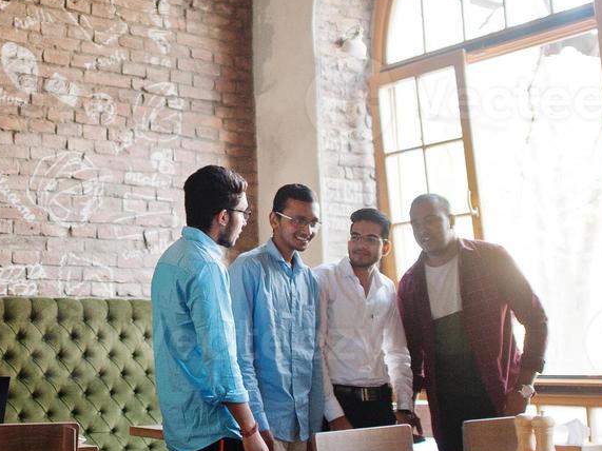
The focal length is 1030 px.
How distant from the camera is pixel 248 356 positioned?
407cm

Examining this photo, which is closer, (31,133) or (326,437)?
(326,437)

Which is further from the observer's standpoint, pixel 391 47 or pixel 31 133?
pixel 391 47

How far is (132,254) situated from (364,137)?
5.99ft

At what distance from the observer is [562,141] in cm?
795

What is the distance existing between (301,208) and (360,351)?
3.07 feet

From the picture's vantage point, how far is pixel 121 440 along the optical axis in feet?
19.6

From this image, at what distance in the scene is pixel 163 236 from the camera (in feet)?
22.1

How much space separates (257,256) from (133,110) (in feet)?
9.21

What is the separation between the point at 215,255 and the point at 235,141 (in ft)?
12.1

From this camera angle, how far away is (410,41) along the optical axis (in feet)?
23.4

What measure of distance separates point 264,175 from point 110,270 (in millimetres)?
1449

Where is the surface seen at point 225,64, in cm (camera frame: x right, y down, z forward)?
(-54, -115, 730)

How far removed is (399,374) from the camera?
500 cm

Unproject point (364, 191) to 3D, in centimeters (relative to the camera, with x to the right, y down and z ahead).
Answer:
(42, -24, 717)

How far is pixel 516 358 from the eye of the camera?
16.1 ft

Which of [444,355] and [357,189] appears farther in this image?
[357,189]

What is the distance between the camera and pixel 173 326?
3621mm

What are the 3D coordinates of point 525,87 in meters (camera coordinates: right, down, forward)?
(1.51, -0.95, 7.28)

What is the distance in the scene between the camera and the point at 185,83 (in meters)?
7.02

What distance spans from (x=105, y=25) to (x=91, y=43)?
19 centimetres

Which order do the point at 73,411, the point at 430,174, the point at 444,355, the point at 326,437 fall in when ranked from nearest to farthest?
1. the point at 326,437
2. the point at 444,355
3. the point at 73,411
4. the point at 430,174

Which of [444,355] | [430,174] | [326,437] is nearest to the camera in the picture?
[326,437]
